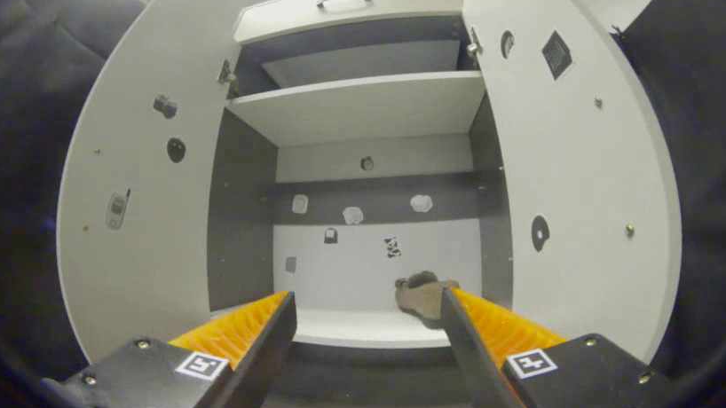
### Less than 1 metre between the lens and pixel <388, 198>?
Yes.

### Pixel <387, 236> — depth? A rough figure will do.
Estimated at 0.65 metres.

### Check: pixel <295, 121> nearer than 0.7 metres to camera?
Yes.

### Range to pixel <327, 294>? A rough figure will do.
0.64 metres.

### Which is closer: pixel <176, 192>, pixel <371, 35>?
Pixel <176, 192>, it seems.

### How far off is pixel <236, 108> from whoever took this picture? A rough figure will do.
I'd estimate 0.50 metres.

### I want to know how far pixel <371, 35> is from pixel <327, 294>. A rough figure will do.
approx 0.66 metres

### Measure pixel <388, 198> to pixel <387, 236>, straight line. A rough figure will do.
Close to 0.10 metres.

